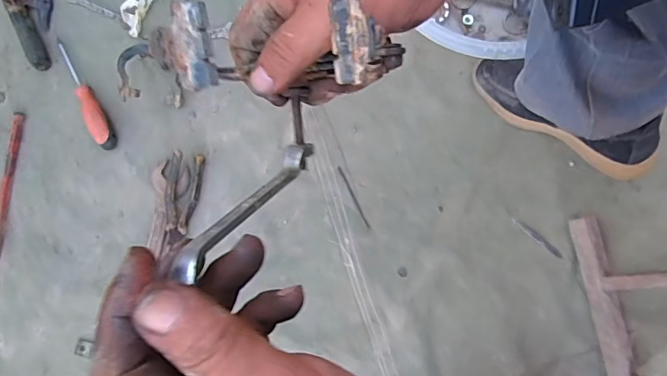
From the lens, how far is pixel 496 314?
696 mm

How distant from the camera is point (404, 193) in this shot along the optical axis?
2.426 ft

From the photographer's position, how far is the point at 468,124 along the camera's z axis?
744mm

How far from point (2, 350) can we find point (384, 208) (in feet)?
1.919

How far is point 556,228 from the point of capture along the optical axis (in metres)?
0.719

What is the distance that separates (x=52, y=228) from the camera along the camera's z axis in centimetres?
73.8

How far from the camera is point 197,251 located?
0.193m

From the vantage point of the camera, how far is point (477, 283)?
0.698 m

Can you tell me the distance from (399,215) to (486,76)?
24.0 centimetres

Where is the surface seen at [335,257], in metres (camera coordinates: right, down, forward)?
(0.003, 0.100, 0.715)

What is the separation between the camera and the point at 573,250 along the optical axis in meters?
0.709

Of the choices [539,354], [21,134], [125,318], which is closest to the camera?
[125,318]

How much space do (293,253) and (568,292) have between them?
1.293ft

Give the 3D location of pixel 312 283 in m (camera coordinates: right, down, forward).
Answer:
(-0.030, 0.139, 0.716)

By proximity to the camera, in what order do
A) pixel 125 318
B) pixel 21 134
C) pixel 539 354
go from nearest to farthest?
1. pixel 125 318
2. pixel 539 354
3. pixel 21 134

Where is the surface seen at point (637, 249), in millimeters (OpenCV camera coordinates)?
(430, 87, 698)

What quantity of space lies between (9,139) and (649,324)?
0.975 m

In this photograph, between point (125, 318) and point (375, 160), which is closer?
point (125, 318)

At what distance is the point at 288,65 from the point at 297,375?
149 mm

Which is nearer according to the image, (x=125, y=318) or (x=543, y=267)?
(x=125, y=318)

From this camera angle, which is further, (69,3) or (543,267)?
(69,3)

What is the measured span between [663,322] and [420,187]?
37.7 cm

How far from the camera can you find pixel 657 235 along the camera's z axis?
0.694 m
